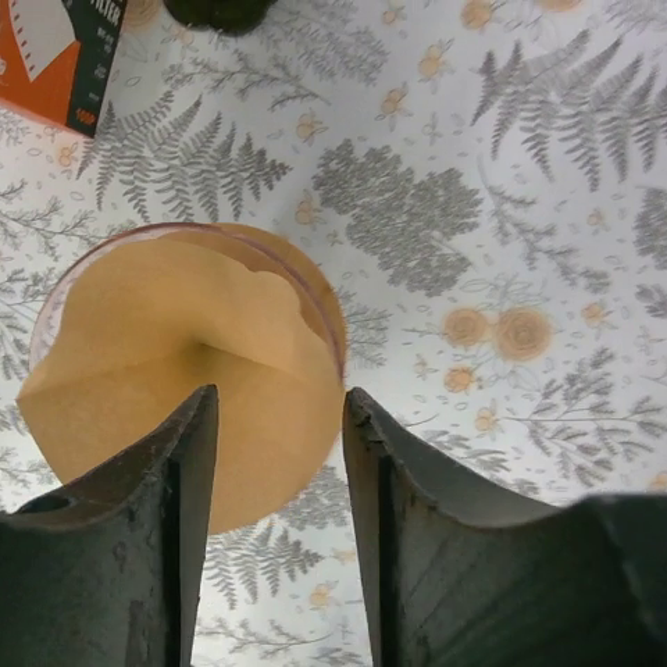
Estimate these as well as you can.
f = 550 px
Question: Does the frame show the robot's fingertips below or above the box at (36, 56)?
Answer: The robot's fingertips appear below the box at (36, 56) in the frame.

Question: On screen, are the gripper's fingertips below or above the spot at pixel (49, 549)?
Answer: The gripper's fingertips appear above the spot at pixel (49, 549) in the image.

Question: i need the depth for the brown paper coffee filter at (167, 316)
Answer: That's 22.2cm.

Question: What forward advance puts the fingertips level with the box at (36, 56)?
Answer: 23.9cm from the fingertips.

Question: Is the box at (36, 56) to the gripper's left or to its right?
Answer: Easy: left.

